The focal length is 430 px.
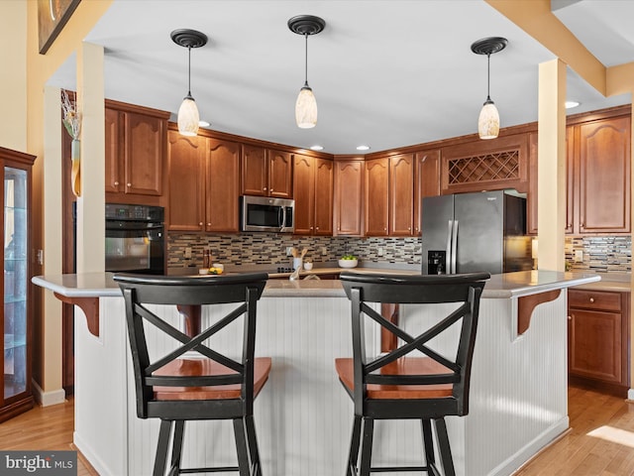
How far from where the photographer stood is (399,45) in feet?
7.93

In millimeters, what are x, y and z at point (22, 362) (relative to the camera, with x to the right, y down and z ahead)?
(-2067, 872, 3037)

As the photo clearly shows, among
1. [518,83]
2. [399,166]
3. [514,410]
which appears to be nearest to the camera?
[514,410]

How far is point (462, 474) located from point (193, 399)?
1.25 m

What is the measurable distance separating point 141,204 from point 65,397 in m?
1.56

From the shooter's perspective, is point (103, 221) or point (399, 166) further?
point (399, 166)

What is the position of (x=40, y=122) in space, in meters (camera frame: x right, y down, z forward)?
(-2.05, -0.85, 3.21)

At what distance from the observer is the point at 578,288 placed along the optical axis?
11.7 feet

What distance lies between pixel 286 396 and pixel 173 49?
196 cm

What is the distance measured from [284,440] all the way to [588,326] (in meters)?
2.86

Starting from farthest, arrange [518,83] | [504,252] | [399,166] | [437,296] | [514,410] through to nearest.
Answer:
[399,166], [504,252], [518,83], [514,410], [437,296]

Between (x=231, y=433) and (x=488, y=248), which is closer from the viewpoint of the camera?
(x=231, y=433)

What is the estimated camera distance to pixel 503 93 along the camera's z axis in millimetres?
3234

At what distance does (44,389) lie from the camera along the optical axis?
10.2ft

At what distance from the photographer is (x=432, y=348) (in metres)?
1.92

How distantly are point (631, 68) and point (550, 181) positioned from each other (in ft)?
4.14

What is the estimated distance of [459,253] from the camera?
415 cm

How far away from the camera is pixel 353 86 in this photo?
121 inches

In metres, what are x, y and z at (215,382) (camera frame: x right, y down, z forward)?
(-0.32, 0.46, 1.37)

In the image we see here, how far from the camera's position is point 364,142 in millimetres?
4887

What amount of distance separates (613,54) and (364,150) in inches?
110

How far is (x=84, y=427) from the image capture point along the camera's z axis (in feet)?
7.54

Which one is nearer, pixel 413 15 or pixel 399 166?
pixel 413 15
